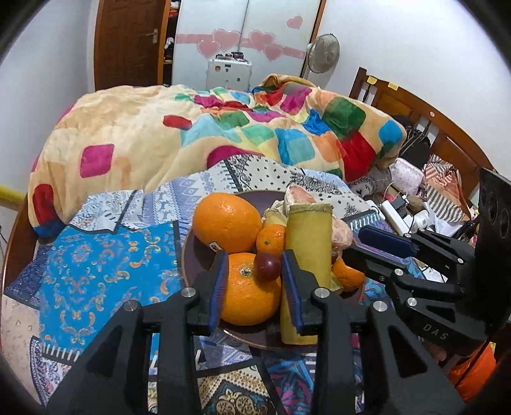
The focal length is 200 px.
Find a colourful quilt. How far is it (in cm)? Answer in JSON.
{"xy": [123, 137], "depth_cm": 36.3}
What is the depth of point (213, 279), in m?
0.09
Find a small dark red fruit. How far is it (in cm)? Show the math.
Location: (267, 264)
Opposite edges: (267, 252), (267, 281)
Size in the image = 281 - 252 = 29 px
Actual size: about 2.0 cm
Depth = focal length * actual size / size in the image = 200 * 2.0 / 29 = 13.8 cm
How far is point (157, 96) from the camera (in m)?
0.59
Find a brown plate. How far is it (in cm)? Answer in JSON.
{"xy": [197, 255], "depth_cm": 18.4}
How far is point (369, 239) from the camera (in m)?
0.16
